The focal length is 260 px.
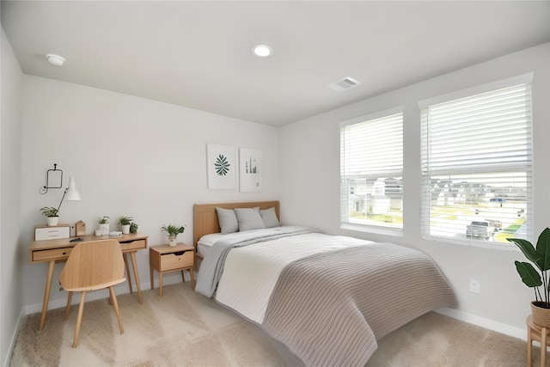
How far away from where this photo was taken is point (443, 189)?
2.74 meters

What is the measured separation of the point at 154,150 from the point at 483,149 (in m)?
3.66

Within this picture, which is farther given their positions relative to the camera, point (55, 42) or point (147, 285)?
point (147, 285)

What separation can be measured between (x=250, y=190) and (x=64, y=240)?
249cm

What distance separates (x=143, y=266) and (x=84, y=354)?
1384 mm

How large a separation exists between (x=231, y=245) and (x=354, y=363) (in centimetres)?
168

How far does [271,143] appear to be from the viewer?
15.5 feet

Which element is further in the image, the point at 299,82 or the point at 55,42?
the point at 299,82

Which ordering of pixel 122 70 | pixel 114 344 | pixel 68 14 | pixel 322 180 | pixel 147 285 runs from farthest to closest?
1. pixel 322 180
2. pixel 147 285
3. pixel 122 70
4. pixel 114 344
5. pixel 68 14

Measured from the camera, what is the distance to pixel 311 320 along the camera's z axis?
182 centimetres

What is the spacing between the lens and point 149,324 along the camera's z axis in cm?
242

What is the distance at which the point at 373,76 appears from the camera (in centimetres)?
274

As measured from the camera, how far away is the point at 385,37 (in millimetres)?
2035

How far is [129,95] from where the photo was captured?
3.26 metres

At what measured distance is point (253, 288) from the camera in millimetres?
2361

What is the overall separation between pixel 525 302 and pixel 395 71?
232 centimetres

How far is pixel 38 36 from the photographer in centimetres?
202

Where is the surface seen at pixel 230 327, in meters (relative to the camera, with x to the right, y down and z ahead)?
(-0.40, 1.29, 2.37)

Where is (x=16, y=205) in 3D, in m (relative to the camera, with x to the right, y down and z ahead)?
(-2.32, 0.20, 2.37)

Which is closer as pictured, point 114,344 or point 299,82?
point 114,344

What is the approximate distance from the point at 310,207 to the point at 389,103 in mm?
1859

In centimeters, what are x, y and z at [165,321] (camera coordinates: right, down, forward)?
(-102, 129, 247)

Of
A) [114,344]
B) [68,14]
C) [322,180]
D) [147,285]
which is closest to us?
[68,14]
